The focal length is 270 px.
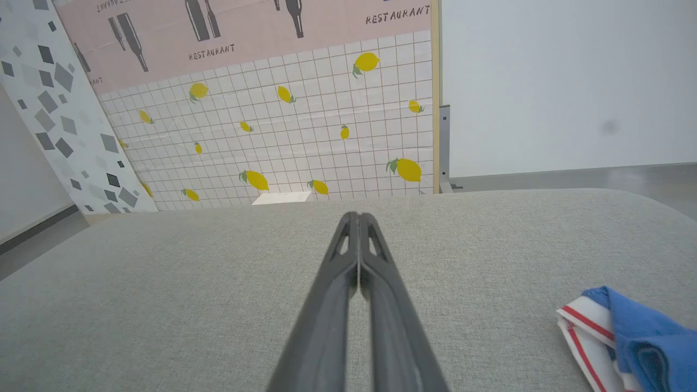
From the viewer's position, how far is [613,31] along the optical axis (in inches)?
30.35

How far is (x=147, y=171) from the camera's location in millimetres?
1145

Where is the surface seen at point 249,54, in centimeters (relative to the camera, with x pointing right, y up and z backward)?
(-31.4, 44.4, -83.8)

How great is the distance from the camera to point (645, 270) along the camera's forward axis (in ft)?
0.77

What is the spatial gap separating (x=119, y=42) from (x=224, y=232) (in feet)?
3.15

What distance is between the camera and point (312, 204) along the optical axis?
0.47 metres

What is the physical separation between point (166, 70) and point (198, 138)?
0.25 meters

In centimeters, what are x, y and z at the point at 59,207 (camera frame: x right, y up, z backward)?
(-183.1, -8.5, -160.8)

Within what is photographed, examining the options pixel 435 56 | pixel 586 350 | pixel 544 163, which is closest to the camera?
pixel 586 350

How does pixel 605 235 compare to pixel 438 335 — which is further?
pixel 605 235

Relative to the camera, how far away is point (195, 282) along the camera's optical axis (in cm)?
31.6

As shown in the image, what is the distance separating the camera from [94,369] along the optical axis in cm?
23.4

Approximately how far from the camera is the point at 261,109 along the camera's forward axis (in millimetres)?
920

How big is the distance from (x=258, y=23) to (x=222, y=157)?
1.630 ft

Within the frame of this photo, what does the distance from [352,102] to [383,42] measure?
0.19 m

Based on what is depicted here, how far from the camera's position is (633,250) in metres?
0.26

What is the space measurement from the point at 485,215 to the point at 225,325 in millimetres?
333

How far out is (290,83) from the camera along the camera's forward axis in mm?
860

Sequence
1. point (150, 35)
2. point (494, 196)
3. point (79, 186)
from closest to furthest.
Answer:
1. point (494, 196)
2. point (150, 35)
3. point (79, 186)

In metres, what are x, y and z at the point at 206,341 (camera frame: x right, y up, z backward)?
(-0.132, -0.135, -0.242)

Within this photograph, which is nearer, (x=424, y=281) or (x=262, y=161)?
(x=424, y=281)

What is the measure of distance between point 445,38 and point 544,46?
30.7cm

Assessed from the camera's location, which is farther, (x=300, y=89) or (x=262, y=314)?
(x=300, y=89)
